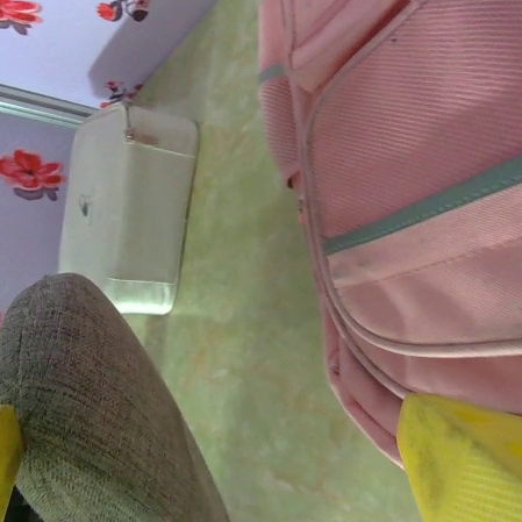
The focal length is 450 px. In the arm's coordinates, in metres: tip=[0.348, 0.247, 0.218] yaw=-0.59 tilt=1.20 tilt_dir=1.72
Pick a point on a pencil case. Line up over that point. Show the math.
Pencil case: at (91, 406)
Going straight down, the gripper lands at: (519, 404)
Offset right in the image ≈ -0.017 m
Offset up in the image ≈ 0.003 m
Image right, in the arm's axes = (cos(yaw), sin(yaw)) = (cos(-0.59), sin(-0.59)) = (0.831, -0.556)
Image up, in the arm's axes = (-sin(yaw), cos(yaw)) = (0.556, 0.831)
Move = offset right × image right + offset up × image up = -0.017 × (0.831, -0.556) + 0.003 × (0.556, 0.831) = (-0.012, 0.012) m
New position = tip + move = (0.348, 0.247) + (-0.012, 0.012) = (0.336, 0.259) m
Distance to move = √((-0.012)² + 0.012²) = 0.017 m
Lined up before the move (within 0.02 m)? 0.017 < 0.02, so yes
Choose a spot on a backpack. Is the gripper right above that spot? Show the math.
Backpack: at (428, 138)
Going straight down, the gripper lands at: (519, 404)
Offset right in the image ≈ -0.009 m
Offset up in the image ≈ 0.103 m
Image right, in the arm's axes = (cos(yaw), sin(yaw)) = (cos(-0.59), sin(-0.59)) = (0.831, -0.556)
Image up, in the arm's axes = (-sin(yaw), cos(yaw)) = (0.556, 0.831)
Move = offset right × image right + offset up × image up = -0.009 × (0.831, -0.556) + 0.103 × (0.556, 0.831) = (0.050, 0.091) m
New position = tip + move = (0.348, 0.247) + (0.050, 0.091) = (0.398, 0.338) m
Distance to move = √(0.050² + 0.091²) = 0.104 m
Lined up (within 0.02 m)? 0.104 ≥ 0.02, so no
